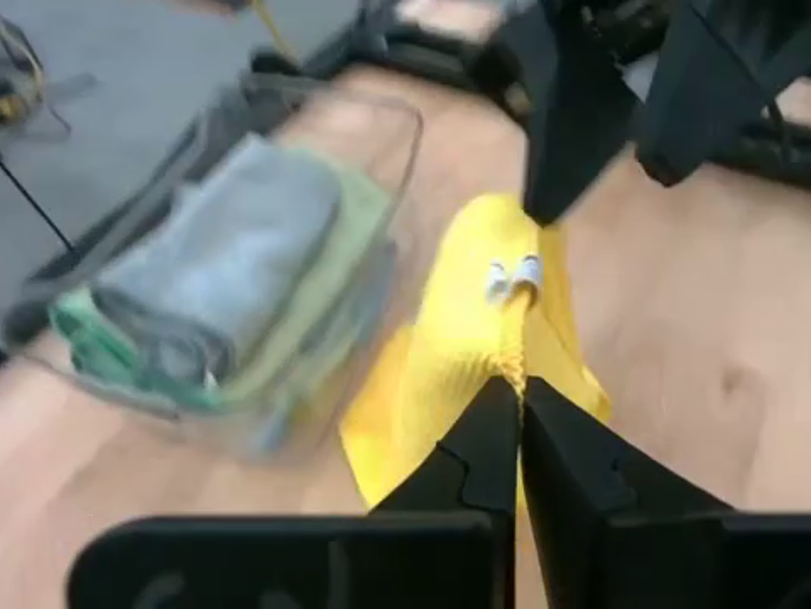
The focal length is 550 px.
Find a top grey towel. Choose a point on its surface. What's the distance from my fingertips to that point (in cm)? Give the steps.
Where the fingertips would meet: pixel (517, 405), depth ≈ 11.0 cm
Top grey towel: pixel (195, 290), depth ≈ 30.6 cm
Ahead = object depth - fingertip depth = 30.6 - 11.0 = 19.6 cm
Right of the fingertips ≈ -16.3 cm
Down from the fingertips ≈ -3.0 cm
Distance = sqrt(ahead^2 + right^2 + down^2) = sqrt(19.6^2 + (-16.3)^2 + (-3.0)^2) = 25.7 cm
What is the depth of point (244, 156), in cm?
36.9
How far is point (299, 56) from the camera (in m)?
0.585
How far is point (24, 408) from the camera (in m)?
0.371
